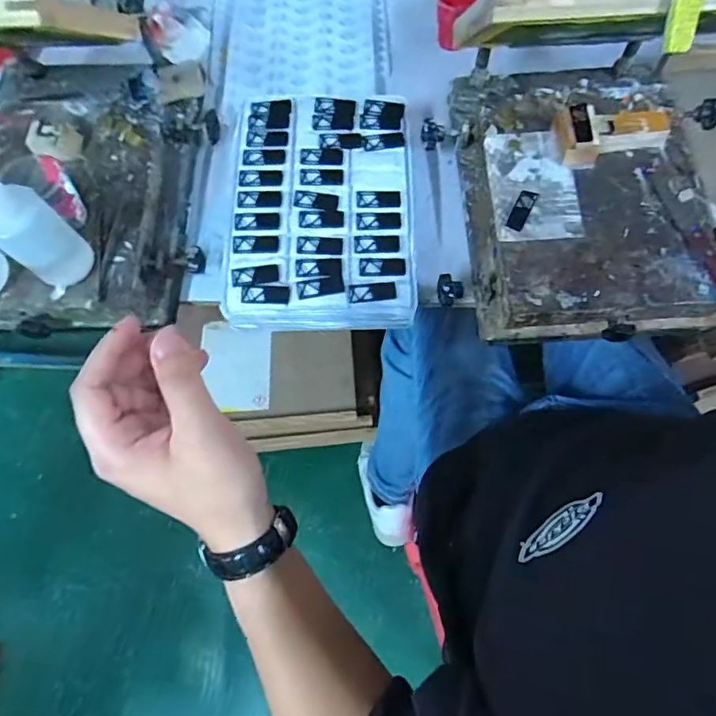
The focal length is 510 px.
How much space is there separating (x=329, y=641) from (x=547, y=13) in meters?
0.49

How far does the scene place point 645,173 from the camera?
0.59 m

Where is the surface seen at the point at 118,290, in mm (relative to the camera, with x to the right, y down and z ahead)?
(-272, -78, 589)

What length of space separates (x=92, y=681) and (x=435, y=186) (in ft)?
3.93

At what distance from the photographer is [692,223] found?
561 millimetres

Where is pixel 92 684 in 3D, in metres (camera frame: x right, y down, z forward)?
(-0.552, 0.681, 1.102)

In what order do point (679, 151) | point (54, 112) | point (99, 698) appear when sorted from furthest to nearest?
1. point (99, 698)
2. point (54, 112)
3. point (679, 151)

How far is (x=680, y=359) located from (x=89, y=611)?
131.4 cm

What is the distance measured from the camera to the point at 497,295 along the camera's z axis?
0.59m

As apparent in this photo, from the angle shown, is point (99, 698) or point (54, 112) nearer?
point (54, 112)

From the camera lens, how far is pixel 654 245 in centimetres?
56.3

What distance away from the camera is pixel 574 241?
1.877ft

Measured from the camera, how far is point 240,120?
0.67 m

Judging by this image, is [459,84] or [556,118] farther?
[459,84]

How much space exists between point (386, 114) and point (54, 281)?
17.72 inches

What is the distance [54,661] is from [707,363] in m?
1.44

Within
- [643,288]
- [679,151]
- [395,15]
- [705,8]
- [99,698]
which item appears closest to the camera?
[705,8]

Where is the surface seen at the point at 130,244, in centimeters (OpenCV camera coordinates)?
(-26.7, -13.4, 60.8)

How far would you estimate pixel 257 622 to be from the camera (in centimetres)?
34.2

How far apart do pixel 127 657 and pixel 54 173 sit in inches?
39.26

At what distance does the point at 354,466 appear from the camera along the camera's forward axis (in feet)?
4.09

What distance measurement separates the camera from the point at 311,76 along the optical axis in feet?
2.46

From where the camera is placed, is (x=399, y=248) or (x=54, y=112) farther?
(x=54, y=112)
